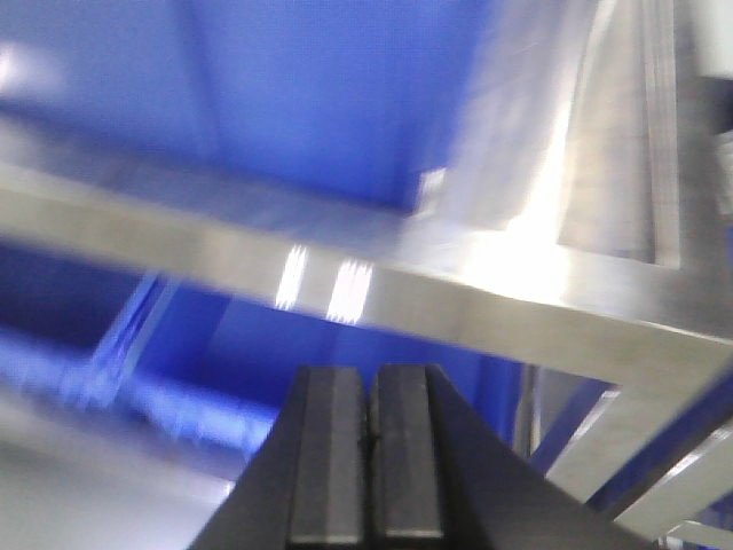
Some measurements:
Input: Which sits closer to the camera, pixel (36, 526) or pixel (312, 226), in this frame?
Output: pixel (312, 226)
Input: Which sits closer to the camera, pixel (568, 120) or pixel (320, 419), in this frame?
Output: pixel (320, 419)
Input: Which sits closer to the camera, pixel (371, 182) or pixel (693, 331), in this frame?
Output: pixel (693, 331)
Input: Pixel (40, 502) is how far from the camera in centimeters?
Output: 101.9 centimetres
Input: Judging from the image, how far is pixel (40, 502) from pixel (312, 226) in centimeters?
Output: 101.1 centimetres
